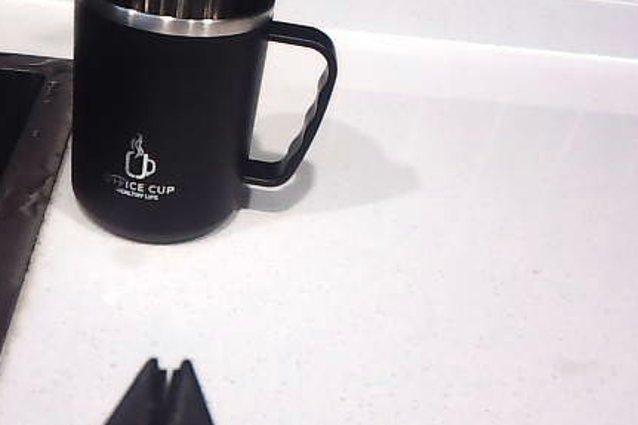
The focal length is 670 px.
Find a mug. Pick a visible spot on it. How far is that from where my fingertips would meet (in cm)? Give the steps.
Where the fingertips would meet: at (176, 387), depth ≈ 9.6 cm
Mug: at (173, 30), depth ≈ 24.9 cm
Forward = object depth − fingertip depth = 24.9 − 9.6 = 15.3 cm
Right of the fingertips ≈ -1.5 cm
Down from the fingertips ≈ -7.2 cm
Total distance = √(forward² + right² + down²) = √(15.3² + (-1.5)² + (-7.2)²) = 17.0 cm
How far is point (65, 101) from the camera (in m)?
0.398
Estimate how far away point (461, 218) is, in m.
0.355
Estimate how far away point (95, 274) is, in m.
0.283
